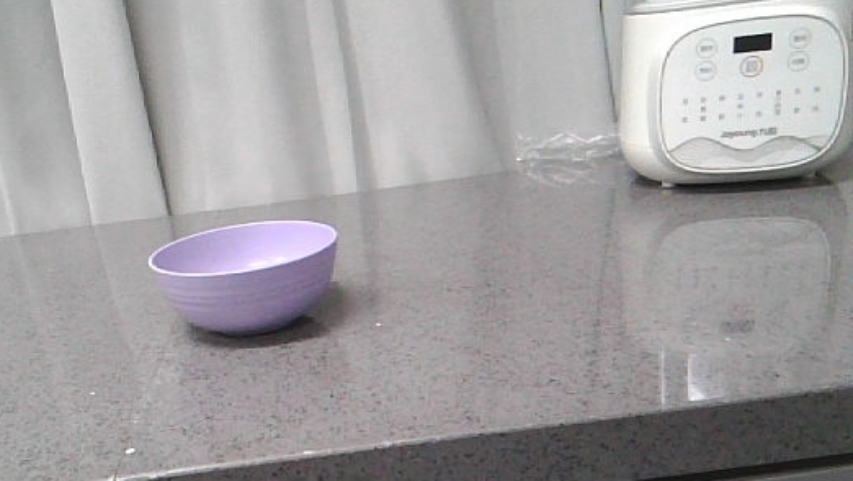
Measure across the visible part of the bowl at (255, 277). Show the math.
Actual span ≈ 11.5 cm
Opposite edges: (162, 288), (332, 269)
Span in the image = √((332 − 162)² + (288 − 269)²) = 171 px
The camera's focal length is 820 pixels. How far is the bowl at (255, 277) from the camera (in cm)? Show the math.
Depth = focal length × actual span ÷ span in the image = 820 × 11.5 ÷ 171 = 55.1 cm
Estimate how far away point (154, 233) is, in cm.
93.0
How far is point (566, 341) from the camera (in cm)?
49.8
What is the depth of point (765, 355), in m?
0.446
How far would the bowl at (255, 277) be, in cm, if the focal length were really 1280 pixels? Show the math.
Depth = focal length × actual span ÷ span in the image = 1280 × 11.5 ÷ 171 = 86.1 cm
